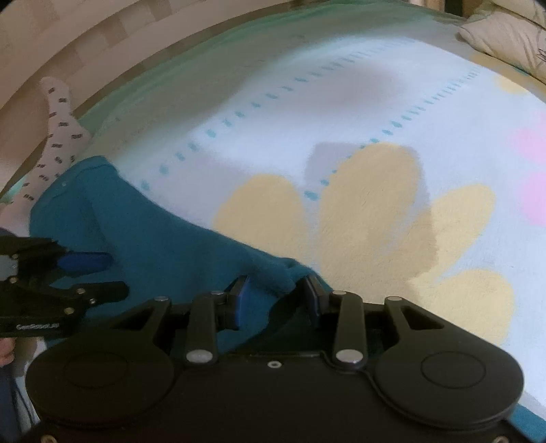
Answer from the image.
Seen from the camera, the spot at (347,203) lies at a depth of 200mm.
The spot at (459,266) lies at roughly 150mm from the camera.
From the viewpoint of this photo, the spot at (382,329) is 84mm away.
